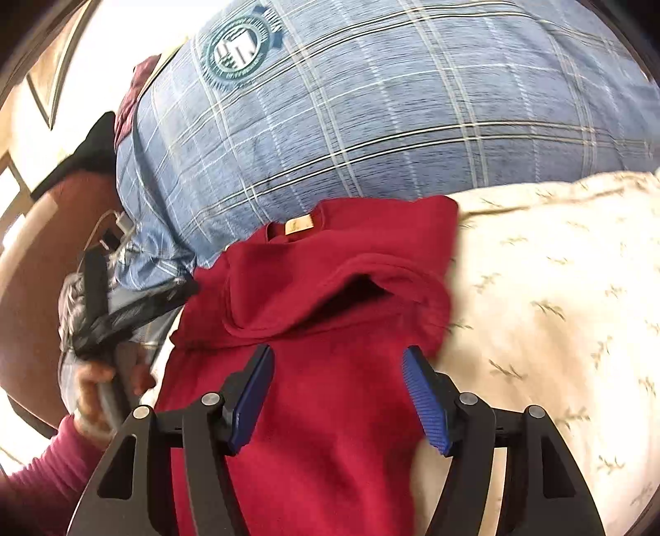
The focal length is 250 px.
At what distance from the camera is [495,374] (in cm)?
12.6

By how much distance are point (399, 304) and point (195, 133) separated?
415mm

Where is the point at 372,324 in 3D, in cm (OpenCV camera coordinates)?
(2.9, 3.3, 19.3)

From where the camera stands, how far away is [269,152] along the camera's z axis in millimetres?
309

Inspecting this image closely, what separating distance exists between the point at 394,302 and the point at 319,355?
72 mm

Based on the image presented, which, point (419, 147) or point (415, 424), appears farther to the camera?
point (419, 147)

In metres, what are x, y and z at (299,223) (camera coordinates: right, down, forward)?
(-0.050, -0.081, 0.345)

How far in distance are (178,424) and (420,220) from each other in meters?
0.225

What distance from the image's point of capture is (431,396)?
7.7cm

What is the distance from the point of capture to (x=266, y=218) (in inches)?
14.62

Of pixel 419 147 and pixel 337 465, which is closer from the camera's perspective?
pixel 337 465

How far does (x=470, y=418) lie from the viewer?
6.2cm

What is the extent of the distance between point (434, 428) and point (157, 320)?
542 mm

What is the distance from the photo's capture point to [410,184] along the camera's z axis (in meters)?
0.280

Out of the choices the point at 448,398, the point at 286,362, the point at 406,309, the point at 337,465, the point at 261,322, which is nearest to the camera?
the point at 448,398

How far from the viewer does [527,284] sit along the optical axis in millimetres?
149

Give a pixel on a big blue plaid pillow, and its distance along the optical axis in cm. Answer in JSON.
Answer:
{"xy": [371, 124], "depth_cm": 24.8}

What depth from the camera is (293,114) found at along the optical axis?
27.3cm

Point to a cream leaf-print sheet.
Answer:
[557, 309]
